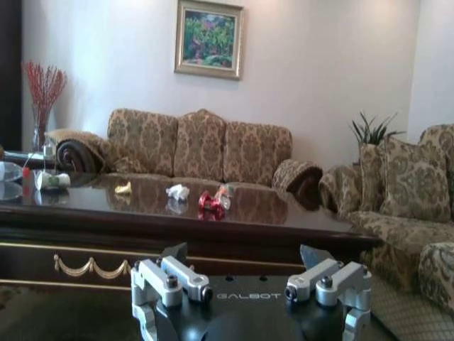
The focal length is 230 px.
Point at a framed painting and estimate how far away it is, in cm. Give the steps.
Location: (210, 30)
Edge pixels: (176, 37), (242, 41)
Size in the image = sqrt((242 - 176)**2 + (41 - 37)**2) = 66 px
Actual size ~ 79.3 cm
Distance from the camera = focal length * actual size / size in the image = 230 * 79.3 / 66 = 276.3 cm
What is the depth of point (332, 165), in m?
2.82
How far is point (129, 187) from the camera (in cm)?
98.9
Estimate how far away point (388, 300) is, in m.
1.18
